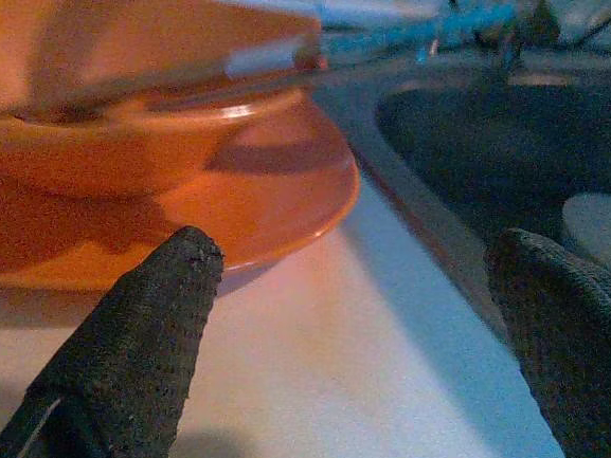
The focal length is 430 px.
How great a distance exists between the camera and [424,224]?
0.693ft

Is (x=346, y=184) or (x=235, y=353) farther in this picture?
(x=346, y=184)

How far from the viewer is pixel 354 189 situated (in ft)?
0.658

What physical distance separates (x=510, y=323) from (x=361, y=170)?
0.540 feet

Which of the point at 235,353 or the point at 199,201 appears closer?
the point at 235,353

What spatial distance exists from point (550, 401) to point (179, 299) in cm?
6.8

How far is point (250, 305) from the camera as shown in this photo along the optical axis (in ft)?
0.526

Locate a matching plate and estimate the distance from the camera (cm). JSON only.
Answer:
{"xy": [282, 198], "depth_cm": 19.7}

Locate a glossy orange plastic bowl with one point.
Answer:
[132, 125]

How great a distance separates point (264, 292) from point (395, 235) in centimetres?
7.4

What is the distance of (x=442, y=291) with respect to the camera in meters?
0.181

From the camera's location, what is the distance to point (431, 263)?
0.637 feet

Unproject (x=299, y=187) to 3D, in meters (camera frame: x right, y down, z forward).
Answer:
(-0.003, -0.020, 0.205)

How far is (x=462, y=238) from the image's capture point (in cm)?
20.8

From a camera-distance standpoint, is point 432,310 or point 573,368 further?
point 432,310

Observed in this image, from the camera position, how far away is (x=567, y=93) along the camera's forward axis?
43.8cm

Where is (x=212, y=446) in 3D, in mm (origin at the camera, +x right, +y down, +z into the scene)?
(-26, 60, 121)

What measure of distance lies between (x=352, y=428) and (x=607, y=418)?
8.0 centimetres

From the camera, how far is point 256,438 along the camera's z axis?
0.124 metres
